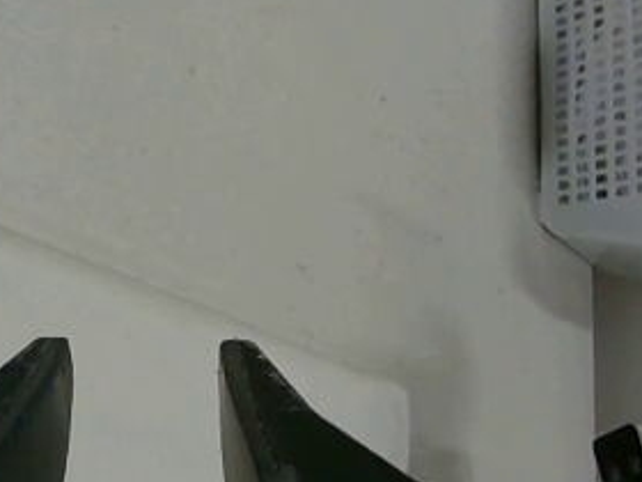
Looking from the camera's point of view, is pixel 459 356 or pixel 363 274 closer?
pixel 363 274

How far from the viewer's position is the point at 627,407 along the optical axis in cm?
84.0

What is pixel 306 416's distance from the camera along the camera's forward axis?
107 mm

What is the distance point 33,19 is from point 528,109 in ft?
1.591

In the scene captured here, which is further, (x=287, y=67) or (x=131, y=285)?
(x=287, y=67)

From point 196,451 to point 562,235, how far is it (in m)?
0.429

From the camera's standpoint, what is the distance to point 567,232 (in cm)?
67.4

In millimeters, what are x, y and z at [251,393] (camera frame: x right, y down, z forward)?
(-9, 20, 115)

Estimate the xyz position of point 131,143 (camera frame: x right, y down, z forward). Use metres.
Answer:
(-0.064, -0.033, 0.298)

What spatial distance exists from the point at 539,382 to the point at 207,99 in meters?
0.411

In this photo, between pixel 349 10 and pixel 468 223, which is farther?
pixel 468 223

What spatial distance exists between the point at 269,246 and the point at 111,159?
0.321 ft

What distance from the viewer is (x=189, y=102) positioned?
0.327 m

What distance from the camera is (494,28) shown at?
2.070ft

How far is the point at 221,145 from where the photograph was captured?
344 mm

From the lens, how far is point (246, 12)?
0.365 m

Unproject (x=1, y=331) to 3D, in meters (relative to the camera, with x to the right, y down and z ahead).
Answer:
(-0.090, 0.026, 0.243)

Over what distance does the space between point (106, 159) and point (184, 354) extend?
76mm

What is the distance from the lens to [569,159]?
671 mm

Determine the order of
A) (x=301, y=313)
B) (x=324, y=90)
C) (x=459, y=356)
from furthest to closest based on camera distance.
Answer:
(x=459, y=356)
(x=324, y=90)
(x=301, y=313)

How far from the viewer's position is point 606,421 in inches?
32.17

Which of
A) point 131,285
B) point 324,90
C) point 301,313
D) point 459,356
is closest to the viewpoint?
point 131,285

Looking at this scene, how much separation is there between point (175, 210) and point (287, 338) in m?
0.087
